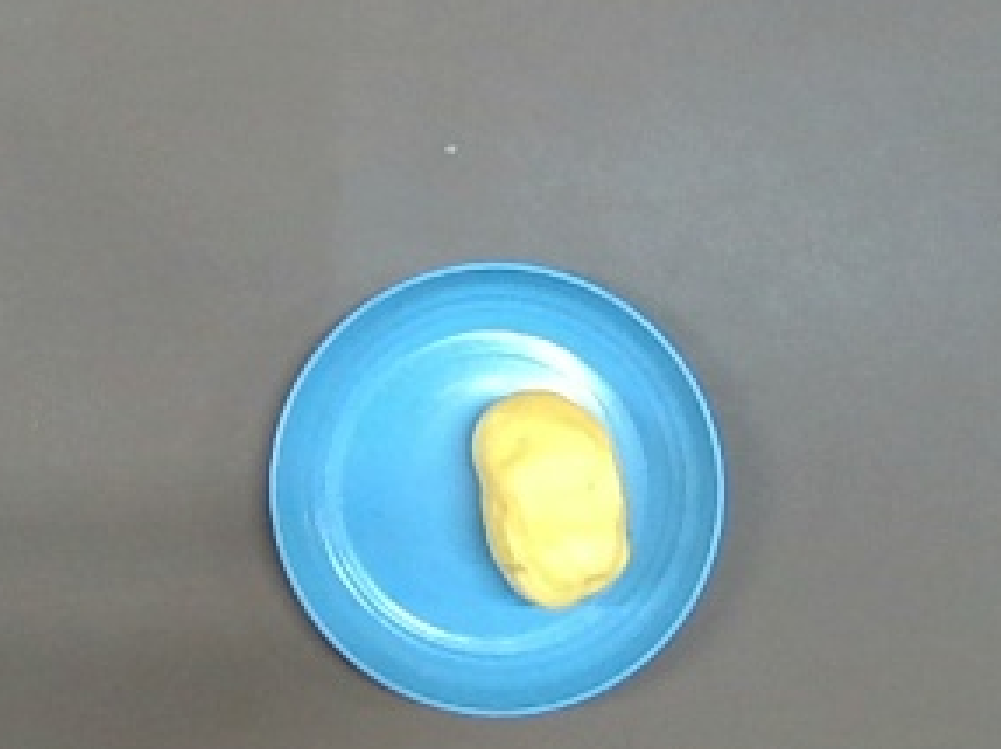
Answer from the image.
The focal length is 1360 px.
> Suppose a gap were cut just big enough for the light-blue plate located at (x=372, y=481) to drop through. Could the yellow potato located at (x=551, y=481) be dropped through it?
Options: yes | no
yes
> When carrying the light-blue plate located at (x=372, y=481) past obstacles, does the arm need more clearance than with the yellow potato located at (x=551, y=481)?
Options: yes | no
yes
